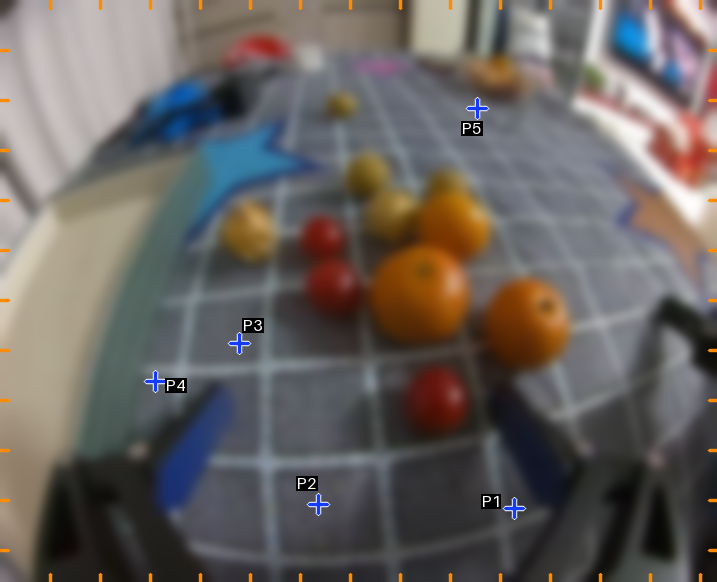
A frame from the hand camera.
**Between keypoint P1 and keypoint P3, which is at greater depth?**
keypoint P3

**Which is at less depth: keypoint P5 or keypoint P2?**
The nearer one is keypoint P2.

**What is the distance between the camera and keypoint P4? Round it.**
I'd say 11cm.

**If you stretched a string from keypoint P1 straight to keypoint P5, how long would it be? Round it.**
Estimated: 36cm.

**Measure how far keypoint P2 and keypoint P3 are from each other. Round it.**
Close to 8cm.

